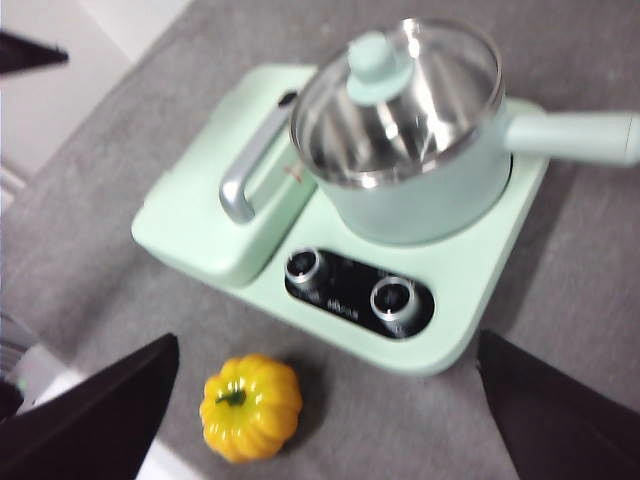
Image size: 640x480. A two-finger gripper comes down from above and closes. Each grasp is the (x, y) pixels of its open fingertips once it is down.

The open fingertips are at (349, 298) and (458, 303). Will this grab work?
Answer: Yes

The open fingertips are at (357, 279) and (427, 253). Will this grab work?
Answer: No

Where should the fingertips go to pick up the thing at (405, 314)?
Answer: [[363, 316], [439, 295]]

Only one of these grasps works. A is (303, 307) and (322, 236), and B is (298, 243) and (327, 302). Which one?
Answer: B

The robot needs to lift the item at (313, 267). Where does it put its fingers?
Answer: [[295, 241], [327, 307]]

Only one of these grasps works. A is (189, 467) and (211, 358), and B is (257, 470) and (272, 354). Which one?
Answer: B

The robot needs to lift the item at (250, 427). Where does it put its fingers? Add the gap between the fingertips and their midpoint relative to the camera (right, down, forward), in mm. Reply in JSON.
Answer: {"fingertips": [[230, 466], [278, 356]], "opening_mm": 90, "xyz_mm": [-59, 140, 371]}

